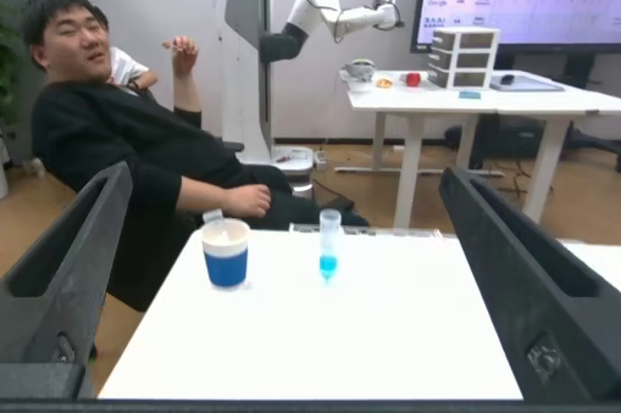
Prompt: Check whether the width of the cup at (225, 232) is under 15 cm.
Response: yes

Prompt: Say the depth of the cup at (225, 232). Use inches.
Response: The camera is 23.8 in from the cup at (225, 232).

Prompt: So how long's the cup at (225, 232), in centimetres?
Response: That's around 10.5 cm.

